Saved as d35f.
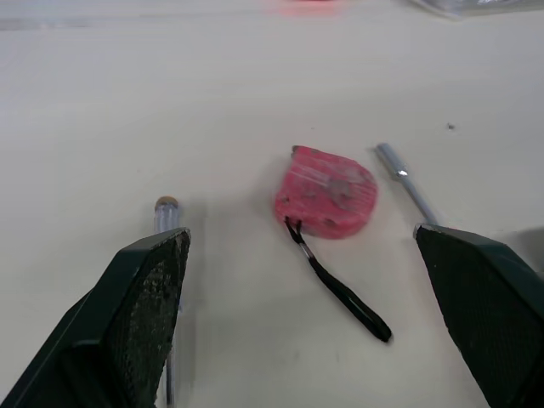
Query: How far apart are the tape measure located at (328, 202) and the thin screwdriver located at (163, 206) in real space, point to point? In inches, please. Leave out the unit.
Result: 3.6
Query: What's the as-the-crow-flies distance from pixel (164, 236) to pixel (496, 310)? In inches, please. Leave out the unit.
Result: 3.1
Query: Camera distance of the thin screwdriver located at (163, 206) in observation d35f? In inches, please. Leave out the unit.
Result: 7.4
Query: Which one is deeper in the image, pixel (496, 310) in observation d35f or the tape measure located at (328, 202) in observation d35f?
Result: tape measure located at (328, 202) in observation d35f
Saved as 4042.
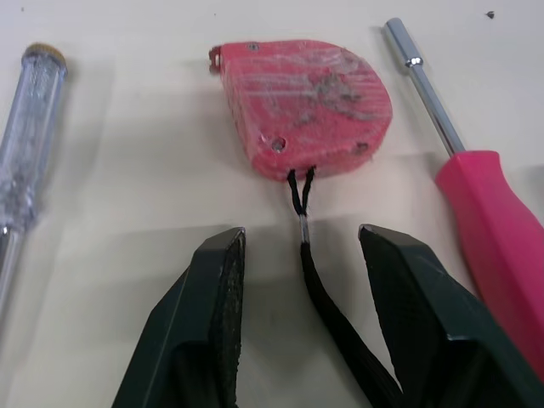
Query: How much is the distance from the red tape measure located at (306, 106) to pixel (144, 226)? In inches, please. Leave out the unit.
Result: 2.6
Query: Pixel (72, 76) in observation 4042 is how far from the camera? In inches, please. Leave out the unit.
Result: 5.1
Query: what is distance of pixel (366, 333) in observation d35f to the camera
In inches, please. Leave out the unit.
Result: 5.9
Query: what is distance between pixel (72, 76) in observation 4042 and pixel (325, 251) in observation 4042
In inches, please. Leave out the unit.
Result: 4.6
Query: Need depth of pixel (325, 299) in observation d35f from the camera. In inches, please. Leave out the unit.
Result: 6.3
